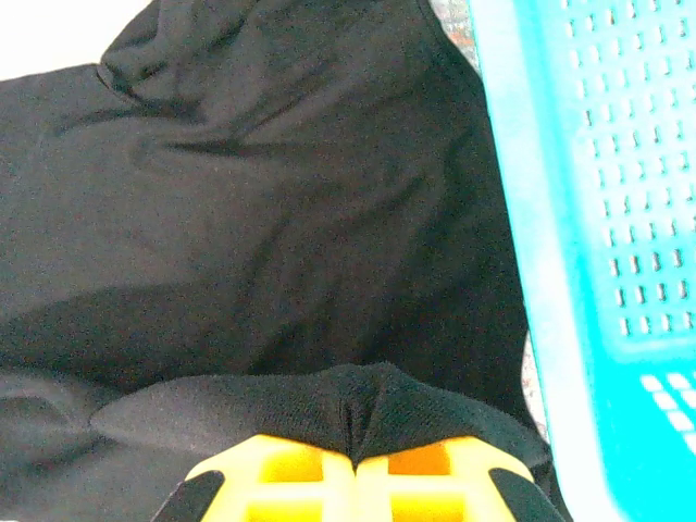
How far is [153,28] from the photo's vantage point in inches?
11.16

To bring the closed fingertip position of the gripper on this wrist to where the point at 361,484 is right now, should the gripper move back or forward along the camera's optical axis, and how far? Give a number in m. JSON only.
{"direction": "back", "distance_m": 0.033}

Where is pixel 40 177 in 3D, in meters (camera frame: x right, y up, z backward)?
(-0.235, 0.064, -0.319)

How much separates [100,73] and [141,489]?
0.30m

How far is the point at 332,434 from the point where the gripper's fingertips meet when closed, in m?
0.02

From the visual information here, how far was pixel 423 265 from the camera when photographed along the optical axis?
24.0cm

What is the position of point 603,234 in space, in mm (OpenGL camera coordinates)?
(126, 13, -209)

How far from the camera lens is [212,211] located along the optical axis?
278 mm

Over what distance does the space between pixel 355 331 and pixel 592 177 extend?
0.15m

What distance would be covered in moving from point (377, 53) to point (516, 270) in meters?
0.14

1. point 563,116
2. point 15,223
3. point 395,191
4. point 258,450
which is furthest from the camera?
point 15,223

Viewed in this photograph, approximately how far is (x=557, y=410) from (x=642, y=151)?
0.14 meters

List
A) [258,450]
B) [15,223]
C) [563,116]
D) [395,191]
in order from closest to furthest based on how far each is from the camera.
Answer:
[258,450], [563,116], [395,191], [15,223]

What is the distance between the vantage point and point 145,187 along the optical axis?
0.960ft

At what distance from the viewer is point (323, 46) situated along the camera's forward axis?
0.821 ft

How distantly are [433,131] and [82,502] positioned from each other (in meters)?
0.37

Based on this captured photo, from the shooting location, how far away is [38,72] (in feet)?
1.03

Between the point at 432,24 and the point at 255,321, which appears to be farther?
the point at 255,321

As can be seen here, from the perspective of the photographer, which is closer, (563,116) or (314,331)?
(563,116)

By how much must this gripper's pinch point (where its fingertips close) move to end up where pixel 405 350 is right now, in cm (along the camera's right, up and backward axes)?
(3.1, -1.6, -15.3)

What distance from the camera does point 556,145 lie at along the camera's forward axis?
0.21 meters

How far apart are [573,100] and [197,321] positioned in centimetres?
25.7

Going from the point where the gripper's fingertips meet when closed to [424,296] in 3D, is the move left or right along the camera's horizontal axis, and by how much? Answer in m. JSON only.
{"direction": "right", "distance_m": 0.042}

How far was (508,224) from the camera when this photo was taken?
8.89 inches

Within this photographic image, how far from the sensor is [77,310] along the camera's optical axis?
316 millimetres

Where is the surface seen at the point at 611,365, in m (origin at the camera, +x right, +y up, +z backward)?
(0.127, -0.051, -0.203)

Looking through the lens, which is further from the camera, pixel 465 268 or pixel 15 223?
pixel 15 223
